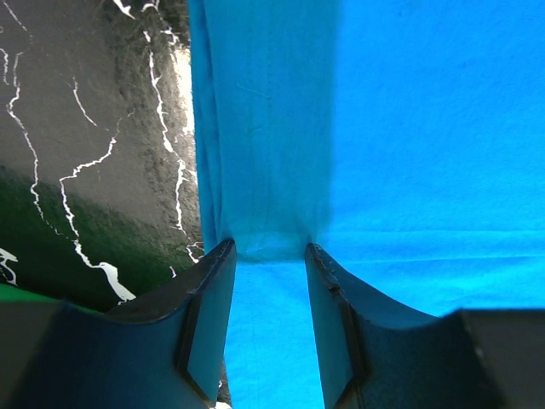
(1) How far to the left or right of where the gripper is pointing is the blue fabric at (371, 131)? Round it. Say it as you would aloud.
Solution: Right by four centimetres
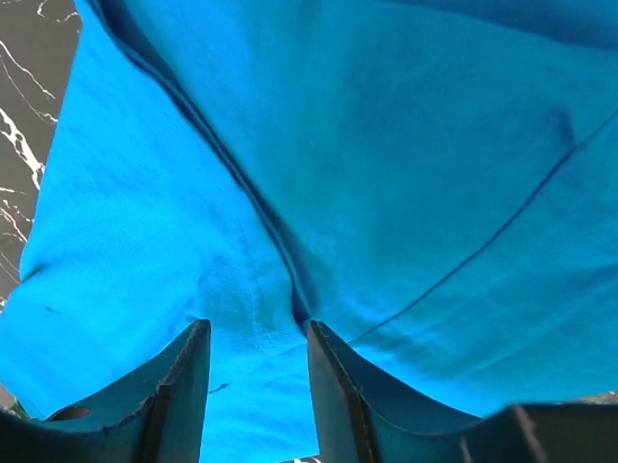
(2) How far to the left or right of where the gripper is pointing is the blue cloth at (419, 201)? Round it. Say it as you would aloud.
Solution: Right by five centimetres
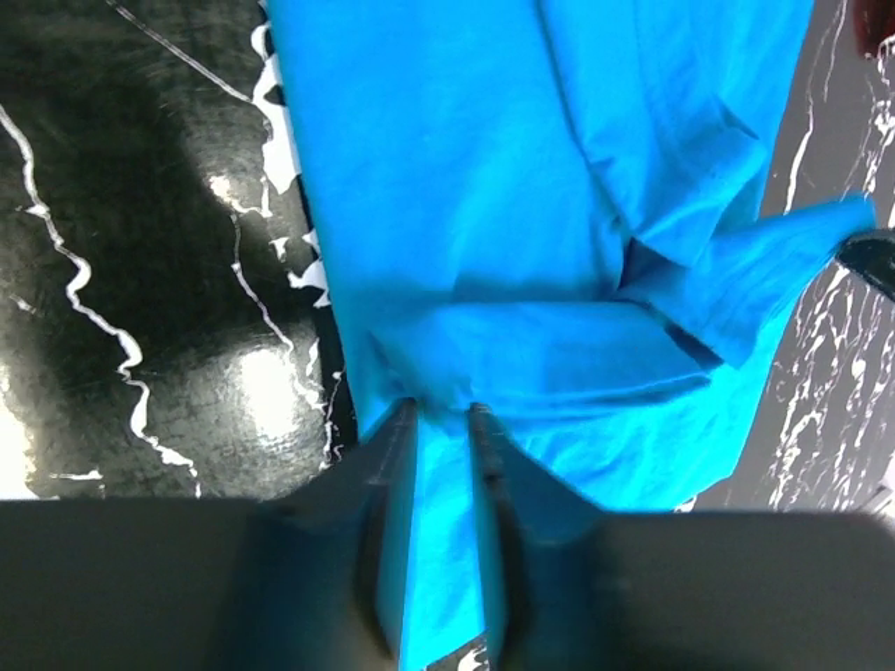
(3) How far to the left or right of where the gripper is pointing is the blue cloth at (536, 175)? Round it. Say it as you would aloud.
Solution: Right by three centimetres
